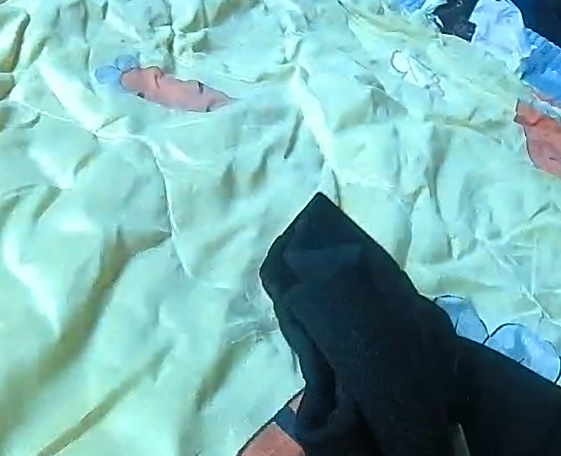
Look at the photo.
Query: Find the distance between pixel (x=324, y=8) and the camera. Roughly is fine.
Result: 0.62 meters
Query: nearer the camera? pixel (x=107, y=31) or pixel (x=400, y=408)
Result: Pixel (x=400, y=408)
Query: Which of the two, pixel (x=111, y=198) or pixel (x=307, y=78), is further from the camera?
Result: Pixel (x=307, y=78)
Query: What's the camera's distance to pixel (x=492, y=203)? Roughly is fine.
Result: 0.43 meters
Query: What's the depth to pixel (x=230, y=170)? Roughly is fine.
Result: 0.33 meters
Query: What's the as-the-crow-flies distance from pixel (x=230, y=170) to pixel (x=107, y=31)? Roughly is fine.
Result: 0.17 meters
